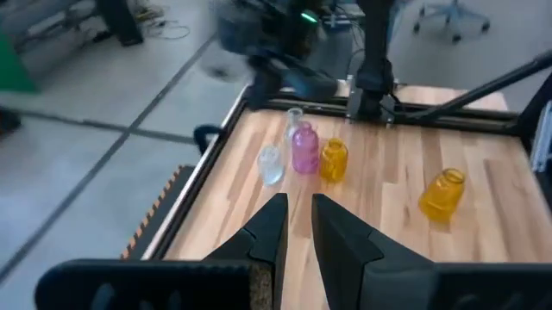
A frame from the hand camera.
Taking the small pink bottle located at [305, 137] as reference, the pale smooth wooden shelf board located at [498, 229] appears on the right side in the photo.
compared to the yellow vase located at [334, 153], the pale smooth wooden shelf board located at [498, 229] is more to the right in this shot.
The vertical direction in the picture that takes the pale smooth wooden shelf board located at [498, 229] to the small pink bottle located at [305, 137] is up.
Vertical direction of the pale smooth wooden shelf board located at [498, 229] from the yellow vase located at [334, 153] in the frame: down
